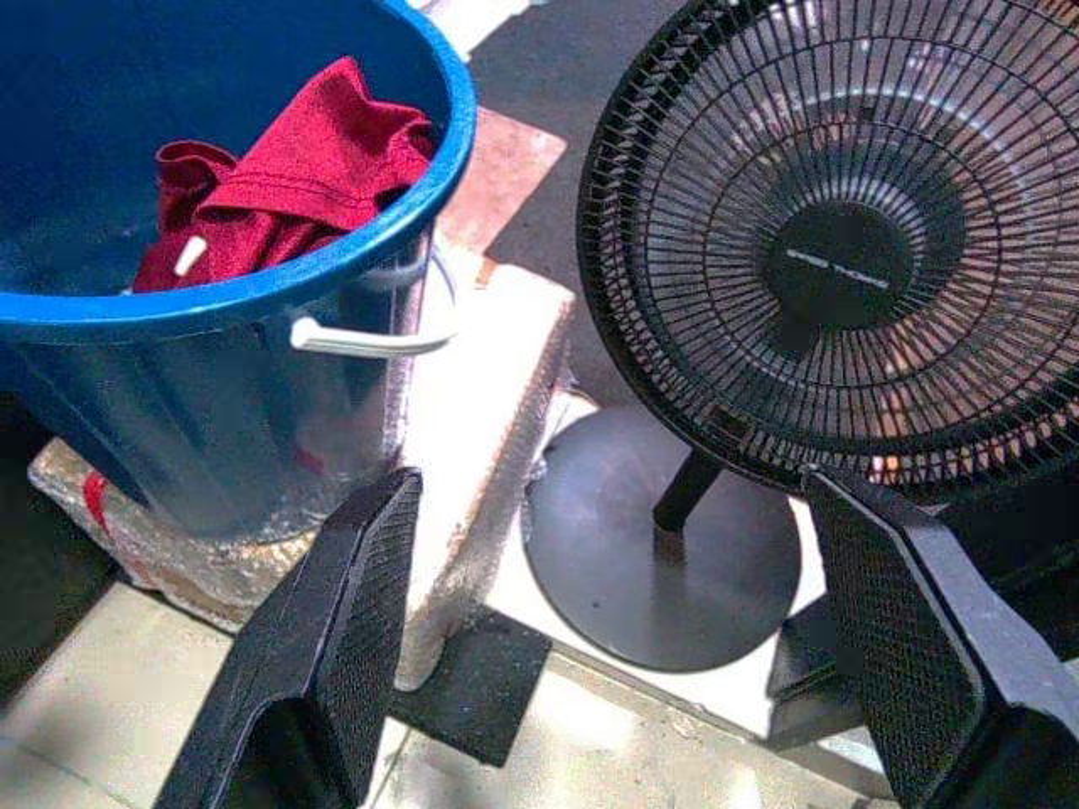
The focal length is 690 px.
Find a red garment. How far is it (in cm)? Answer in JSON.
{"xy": [287, 171], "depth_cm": 37.7}
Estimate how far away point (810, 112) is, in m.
0.376
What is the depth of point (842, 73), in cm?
36.0
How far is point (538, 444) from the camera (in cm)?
77.9
